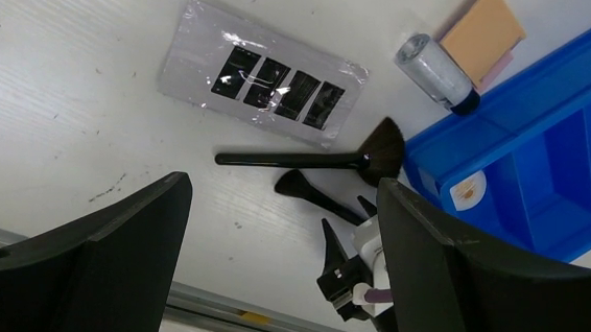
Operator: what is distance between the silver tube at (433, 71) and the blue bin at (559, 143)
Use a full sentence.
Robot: Measured point to point, the silver tube at (433, 71) and the blue bin at (559, 143) are 0.204 m apart.
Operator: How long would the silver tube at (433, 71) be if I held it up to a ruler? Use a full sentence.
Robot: The real-world length of the silver tube at (433, 71) comes to approximately 0.085 m.
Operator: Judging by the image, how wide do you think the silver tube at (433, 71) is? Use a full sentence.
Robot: For the silver tube at (433, 71), the width is 0.037 m.
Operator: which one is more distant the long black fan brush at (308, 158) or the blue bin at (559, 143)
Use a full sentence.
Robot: Between the blue bin at (559, 143) and the long black fan brush at (308, 158), the one that lies farther from the camera is the blue bin.
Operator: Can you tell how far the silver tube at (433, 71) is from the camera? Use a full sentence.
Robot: The camera depth at the silver tube at (433, 71) is 0.361 m.
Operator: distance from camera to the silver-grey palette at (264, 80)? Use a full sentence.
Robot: The distance from the camera to the silver-grey palette at (264, 80) is 0.351 m.
